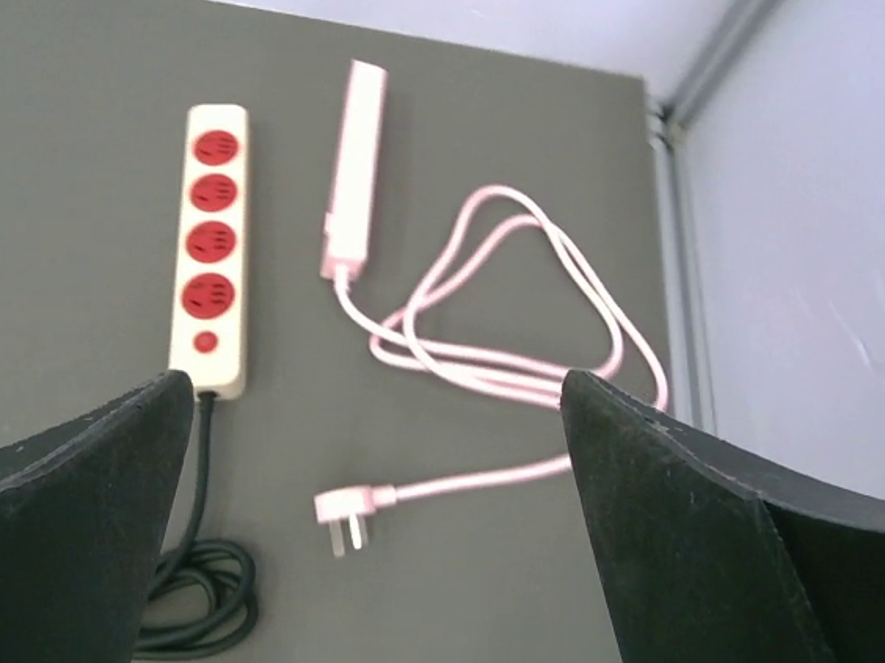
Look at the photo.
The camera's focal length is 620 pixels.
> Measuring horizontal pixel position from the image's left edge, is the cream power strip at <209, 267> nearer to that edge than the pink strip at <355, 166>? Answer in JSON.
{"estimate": "yes"}
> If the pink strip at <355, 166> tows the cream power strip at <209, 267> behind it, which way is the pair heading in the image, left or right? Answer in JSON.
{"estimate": "right"}
